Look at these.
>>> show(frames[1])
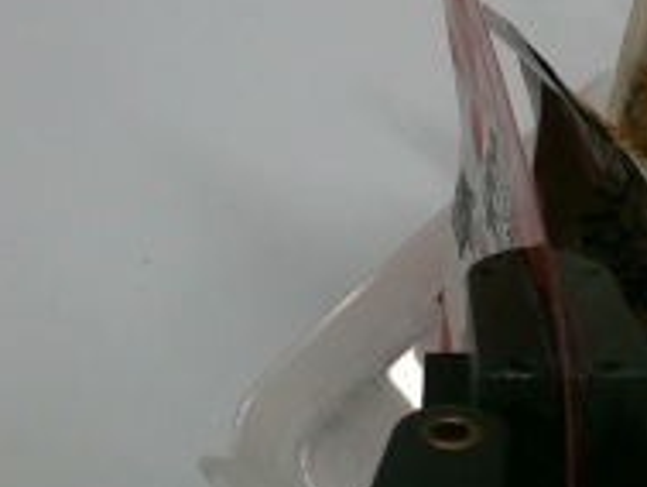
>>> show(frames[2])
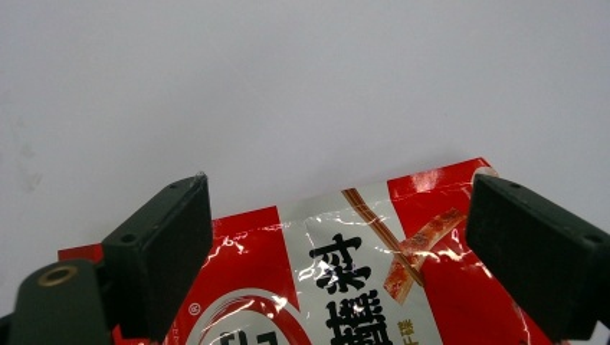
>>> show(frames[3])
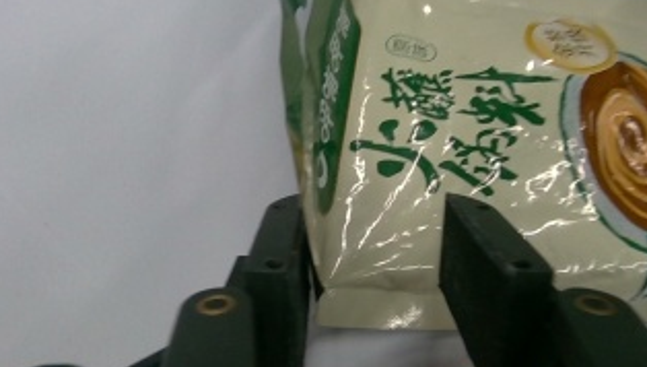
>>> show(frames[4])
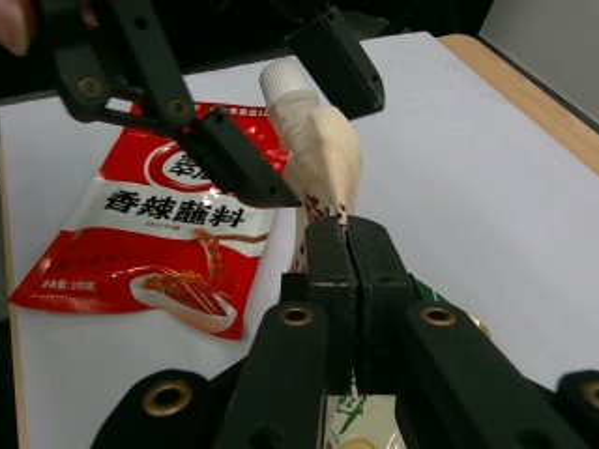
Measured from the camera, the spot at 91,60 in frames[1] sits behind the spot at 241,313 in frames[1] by 8 centimeters.
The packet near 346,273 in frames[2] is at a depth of 15 centimeters.
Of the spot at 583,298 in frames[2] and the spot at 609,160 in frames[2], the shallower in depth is the spot at 583,298 in frames[2].
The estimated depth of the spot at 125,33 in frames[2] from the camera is 22 centimeters.
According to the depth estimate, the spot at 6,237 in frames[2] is 17 centimeters from the camera.
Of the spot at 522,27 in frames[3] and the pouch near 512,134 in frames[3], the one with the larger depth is the spot at 522,27 in frames[3].
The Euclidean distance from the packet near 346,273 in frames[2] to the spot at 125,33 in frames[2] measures 22 centimeters.
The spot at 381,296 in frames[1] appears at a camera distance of 28 centimeters.
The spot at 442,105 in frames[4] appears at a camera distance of 44 centimeters.
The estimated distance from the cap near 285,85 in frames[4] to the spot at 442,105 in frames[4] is 38 centimeters.
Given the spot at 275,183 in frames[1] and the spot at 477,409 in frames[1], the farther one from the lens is the spot at 275,183 in frames[1].
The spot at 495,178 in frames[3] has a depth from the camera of 13 centimeters.
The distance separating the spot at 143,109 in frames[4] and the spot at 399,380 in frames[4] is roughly 10 centimeters.
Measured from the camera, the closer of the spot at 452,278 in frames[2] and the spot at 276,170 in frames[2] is the spot at 452,278 in frames[2].
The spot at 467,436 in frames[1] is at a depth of 7 centimeters.
